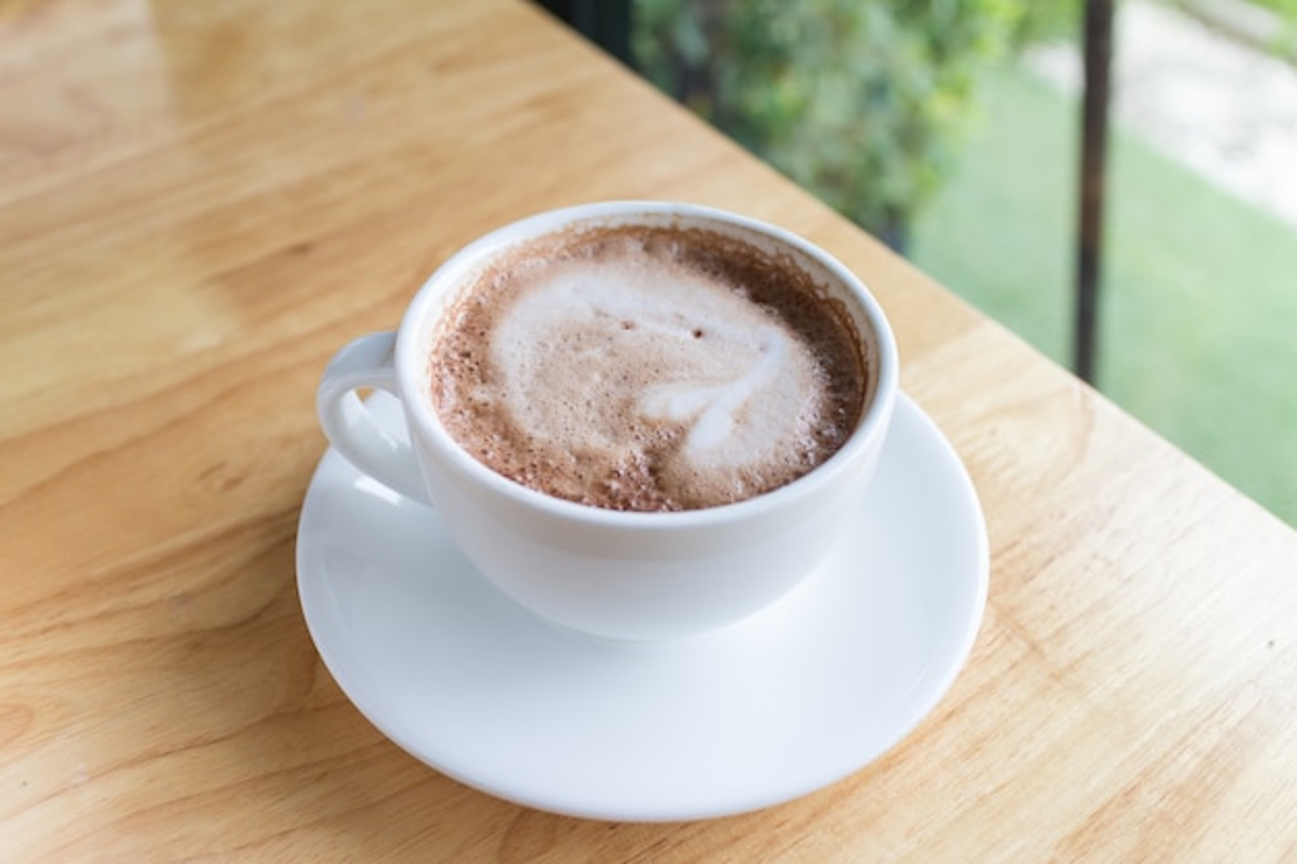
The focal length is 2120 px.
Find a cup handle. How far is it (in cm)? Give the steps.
Position in the image: (361, 419)
Edge pixels: (344, 347), (394, 490)
Size in pixels = sqrt((394 - 344)^2 + (490 - 347)^2) = 151 px
Actual size ≈ 3.2 cm
Distance = focal length * actual size / size in pixels = 2120 * 3.2 / 151 = 44.9 cm
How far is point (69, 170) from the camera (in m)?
0.59
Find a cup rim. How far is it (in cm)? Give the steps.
Position in the image: (606, 514)
Edge pixels: (394, 353), (896, 386)
Size in pixels = sqrt((896 - 394)^2 + (386 - 353)^2) = 503 px
Actual size ≈ 10.1 cm
Distance = focal length * actual size / size in pixels = 2120 * 10.1 / 503 = 42.6 cm
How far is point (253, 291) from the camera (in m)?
0.55
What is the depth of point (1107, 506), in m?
0.48
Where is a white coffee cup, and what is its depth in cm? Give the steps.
Position in the image: (587, 537)
Edge pixels: (322, 417), (856, 508)
Size in pixels = sqrt((856 - 322)^2 + (508 - 417)^2) = 542 px
Actual size ≈ 10.6 cm
Distance = focal length * actual size / size in pixels = 2120 * 10.6 / 542 = 41.5 cm
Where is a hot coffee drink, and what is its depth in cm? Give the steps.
Position in the image: (649, 367)
Edge pixels: (434, 359), (869, 376)
Size in pixels = sqrt((869 - 434)^2 + (376 - 359)^2) = 435 px
Actual size ≈ 9.2 cm
Distance = focal length * actual size / size in pixels = 2120 * 9.2 / 435 = 44.8 cm
